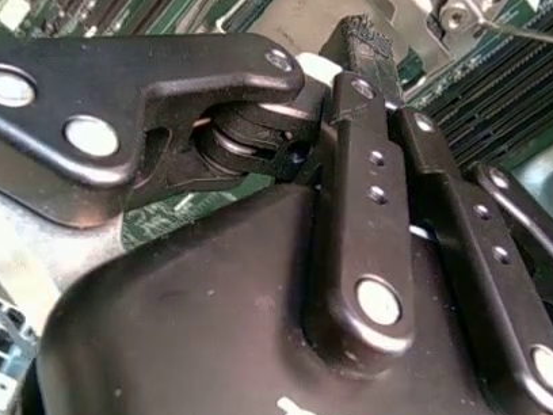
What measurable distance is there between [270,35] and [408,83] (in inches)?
1.98

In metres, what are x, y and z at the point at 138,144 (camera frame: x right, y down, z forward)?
(-0.018, -0.008, 0.073)

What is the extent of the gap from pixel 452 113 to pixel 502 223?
0.371ft

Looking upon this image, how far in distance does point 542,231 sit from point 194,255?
69 millimetres

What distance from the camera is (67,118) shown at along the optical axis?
69 mm

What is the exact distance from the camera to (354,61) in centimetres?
12.6

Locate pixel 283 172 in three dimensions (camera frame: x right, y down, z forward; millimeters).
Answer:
(2, -7, 109)

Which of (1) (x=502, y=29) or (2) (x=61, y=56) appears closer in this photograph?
(2) (x=61, y=56)

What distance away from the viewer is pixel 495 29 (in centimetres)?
17.0

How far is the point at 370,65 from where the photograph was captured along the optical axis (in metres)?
0.13

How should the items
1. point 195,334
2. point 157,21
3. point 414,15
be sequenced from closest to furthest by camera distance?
point 195,334
point 414,15
point 157,21

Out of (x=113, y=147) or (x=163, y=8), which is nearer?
(x=113, y=147)

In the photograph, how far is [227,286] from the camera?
6.2cm

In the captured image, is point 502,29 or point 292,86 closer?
point 292,86

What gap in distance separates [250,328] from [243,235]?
15mm

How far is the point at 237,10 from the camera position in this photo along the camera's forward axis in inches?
6.87

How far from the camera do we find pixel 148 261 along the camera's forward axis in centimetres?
6.1

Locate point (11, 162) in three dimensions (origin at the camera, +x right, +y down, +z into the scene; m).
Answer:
(-0.032, -0.005, 0.066)

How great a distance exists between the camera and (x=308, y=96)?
0.11m

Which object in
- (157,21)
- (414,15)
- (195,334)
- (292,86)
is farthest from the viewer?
(157,21)

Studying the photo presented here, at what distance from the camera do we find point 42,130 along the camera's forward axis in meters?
0.07

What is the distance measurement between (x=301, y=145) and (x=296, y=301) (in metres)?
0.05

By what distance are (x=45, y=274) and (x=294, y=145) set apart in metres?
0.06
